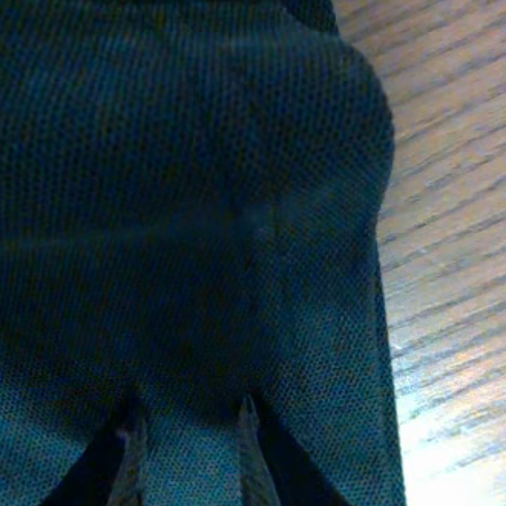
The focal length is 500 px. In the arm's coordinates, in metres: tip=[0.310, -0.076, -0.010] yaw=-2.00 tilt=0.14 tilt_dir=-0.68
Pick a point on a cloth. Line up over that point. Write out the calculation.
Cloth: at (45, 183)
Spot straight below the gripper: (187, 439)
Error right in the picture ~ -0.022 m
Error up in the picture ~ 0.049 m
Picture right, in the arm's axes = (cos(yaw), sin(yaw)) = (cos(-2.00), sin(-2.00)) = (-0.416, -0.909)
Picture up, in the arm's axes = (-sin(yaw), cos(yaw)) = (0.909, -0.416)
Move = error right * picture right + error up * picture up = -0.022 * (-0.416, -0.909) + 0.049 * (0.909, -0.416) = (0.054, 0.000) m
New position = tip + move = (0.310, -0.076) + (0.054, 0.000) = (0.364, -0.076) m
Length of the move = sqrt(0.054**2 + 0.000**2) = 0.054 m
Lined up before the move (within 0.02 m)? 0.054 >= 0.02, so no
